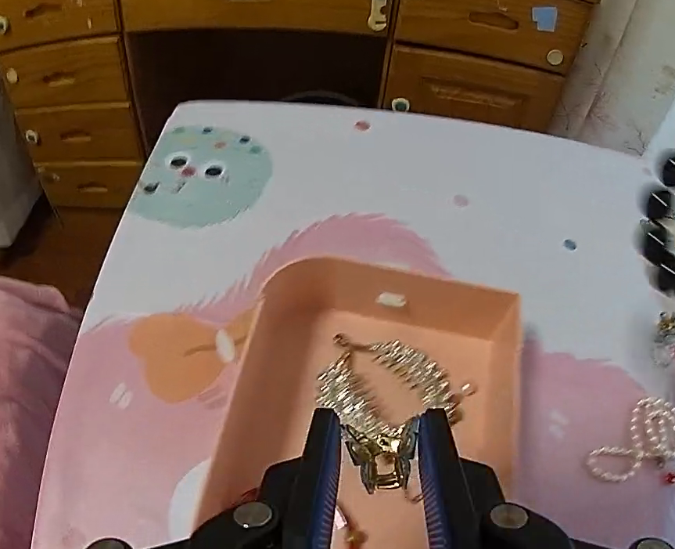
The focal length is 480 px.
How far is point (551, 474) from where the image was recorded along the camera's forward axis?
0.228 meters

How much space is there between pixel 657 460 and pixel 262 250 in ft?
0.944

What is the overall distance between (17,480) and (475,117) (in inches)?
36.40

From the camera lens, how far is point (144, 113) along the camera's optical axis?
3.064ft

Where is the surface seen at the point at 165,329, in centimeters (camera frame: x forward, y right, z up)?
(27.3, -10.3, -3.1)

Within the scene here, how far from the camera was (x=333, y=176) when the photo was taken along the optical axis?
36.3cm

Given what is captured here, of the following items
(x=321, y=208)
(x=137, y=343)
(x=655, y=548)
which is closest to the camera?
(x=655, y=548)

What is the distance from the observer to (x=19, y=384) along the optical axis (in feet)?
1.364

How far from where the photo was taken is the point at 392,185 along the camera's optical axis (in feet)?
1.183

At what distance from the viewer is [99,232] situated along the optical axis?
1157mm

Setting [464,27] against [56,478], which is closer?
[56,478]

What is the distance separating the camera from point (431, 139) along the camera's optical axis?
40.2 centimetres

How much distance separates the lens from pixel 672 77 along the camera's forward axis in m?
0.481

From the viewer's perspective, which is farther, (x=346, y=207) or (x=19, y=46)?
(x=19, y=46)

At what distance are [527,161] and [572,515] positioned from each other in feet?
0.975

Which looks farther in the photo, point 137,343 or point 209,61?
point 209,61

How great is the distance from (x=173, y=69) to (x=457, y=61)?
612 millimetres

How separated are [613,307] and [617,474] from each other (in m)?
0.124

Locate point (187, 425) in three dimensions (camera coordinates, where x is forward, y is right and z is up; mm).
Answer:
(238, -80, -78)

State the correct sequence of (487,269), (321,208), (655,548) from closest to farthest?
(655,548) → (487,269) → (321,208)

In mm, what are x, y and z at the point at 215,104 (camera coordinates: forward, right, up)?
(418, -114, 157)

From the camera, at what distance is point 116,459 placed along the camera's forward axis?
223mm

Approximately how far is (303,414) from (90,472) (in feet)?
0.400
